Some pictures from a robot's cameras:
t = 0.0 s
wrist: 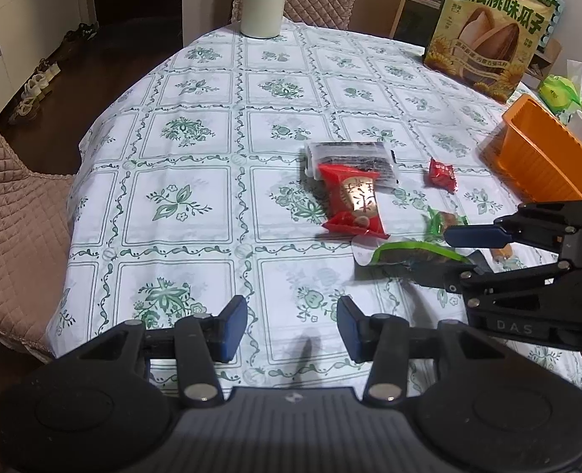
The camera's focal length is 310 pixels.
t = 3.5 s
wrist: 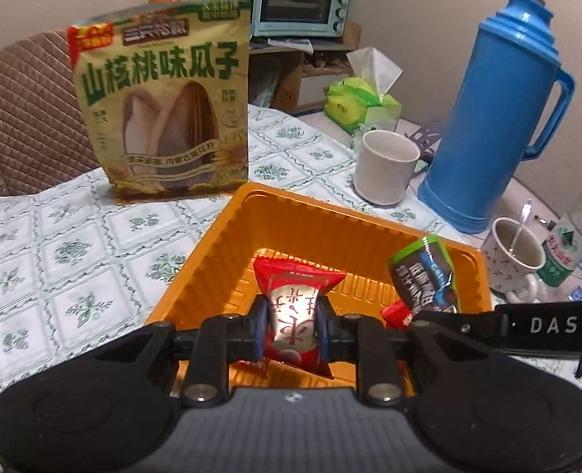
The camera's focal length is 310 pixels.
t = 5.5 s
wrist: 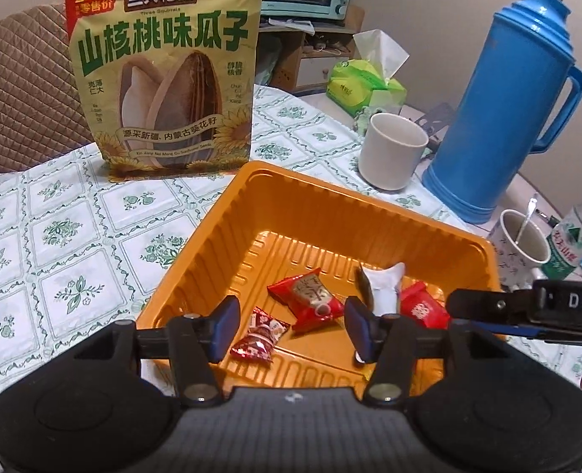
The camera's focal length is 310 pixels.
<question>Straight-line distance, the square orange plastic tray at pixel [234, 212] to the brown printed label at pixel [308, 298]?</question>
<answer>10 centimetres.</answer>
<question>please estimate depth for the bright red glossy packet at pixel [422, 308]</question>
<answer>27 centimetres.</answer>
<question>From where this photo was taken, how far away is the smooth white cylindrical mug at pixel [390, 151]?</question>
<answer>37 centimetres.</answer>
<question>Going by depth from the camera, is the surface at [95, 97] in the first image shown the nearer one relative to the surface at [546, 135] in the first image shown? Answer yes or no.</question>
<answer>No.</answer>
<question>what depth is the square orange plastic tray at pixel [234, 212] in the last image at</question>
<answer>27 centimetres.</answer>
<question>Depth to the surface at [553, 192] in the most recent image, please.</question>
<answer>71 centimetres.</answer>
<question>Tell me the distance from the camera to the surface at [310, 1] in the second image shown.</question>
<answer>97 centimetres.</answer>
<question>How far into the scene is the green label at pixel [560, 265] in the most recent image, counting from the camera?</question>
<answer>29 centimetres.</answer>
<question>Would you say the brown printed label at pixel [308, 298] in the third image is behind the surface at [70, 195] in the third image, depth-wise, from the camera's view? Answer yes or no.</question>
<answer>No.</answer>
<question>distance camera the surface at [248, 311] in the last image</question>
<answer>27 centimetres.</answer>
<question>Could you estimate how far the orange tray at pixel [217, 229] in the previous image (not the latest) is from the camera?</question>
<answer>28 centimetres.</answer>
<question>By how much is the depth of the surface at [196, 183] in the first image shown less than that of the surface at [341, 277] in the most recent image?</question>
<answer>6 centimetres.</answer>
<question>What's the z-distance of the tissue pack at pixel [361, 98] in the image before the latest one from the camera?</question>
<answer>55 centimetres.</answer>
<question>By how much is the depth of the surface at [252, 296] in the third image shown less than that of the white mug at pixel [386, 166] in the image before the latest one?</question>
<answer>10 centimetres.</answer>
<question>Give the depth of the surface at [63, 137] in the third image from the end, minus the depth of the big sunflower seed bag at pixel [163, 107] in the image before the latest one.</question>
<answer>95 centimetres.</answer>
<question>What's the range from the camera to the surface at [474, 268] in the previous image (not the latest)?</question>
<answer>29 centimetres.</answer>
